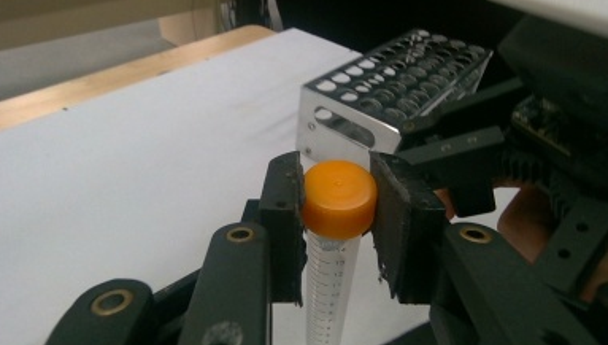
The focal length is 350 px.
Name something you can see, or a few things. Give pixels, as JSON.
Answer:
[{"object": "clear graduated plastic tube", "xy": [330, 296]}]

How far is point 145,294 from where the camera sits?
0.195 ft

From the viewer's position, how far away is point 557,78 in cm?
10.0

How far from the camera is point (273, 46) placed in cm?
55.8

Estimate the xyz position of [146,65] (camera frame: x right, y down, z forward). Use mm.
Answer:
(-236, -160, 514)

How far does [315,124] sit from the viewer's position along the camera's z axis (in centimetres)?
32.5

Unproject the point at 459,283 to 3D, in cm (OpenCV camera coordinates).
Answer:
(2.9, 2.1, 6.5)

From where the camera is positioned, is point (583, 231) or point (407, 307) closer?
point (583, 231)

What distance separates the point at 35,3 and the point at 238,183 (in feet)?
4.609

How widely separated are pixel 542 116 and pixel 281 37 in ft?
1.717

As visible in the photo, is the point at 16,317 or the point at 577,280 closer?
the point at 577,280

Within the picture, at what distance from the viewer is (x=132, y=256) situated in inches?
9.88

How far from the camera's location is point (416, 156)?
152mm

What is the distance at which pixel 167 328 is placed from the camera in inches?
2.50

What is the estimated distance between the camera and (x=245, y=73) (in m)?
0.478

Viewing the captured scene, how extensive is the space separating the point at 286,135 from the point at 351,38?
991 mm

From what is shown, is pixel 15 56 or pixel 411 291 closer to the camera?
pixel 411 291

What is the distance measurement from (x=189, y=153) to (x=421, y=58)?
0.268m
